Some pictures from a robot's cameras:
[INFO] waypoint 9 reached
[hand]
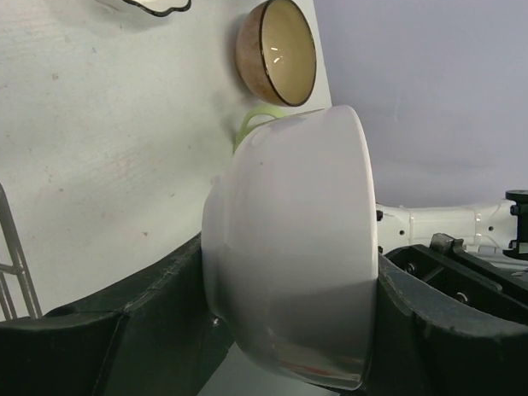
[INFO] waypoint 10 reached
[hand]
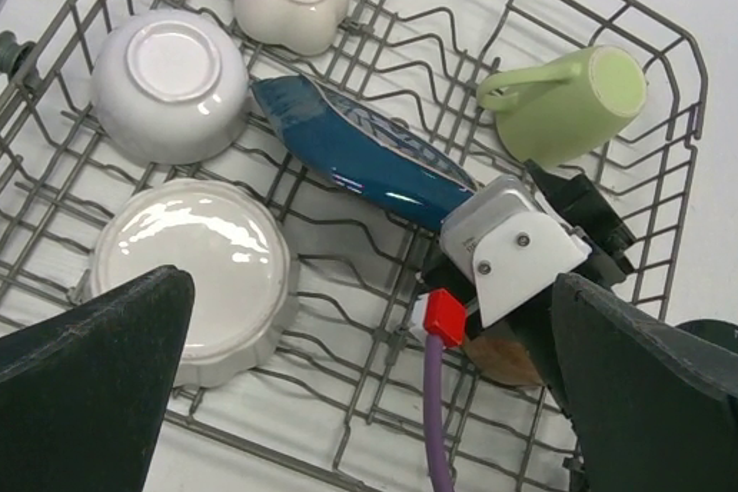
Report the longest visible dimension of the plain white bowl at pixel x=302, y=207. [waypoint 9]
8.6 cm
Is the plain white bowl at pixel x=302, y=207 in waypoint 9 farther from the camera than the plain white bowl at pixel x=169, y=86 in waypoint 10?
nope
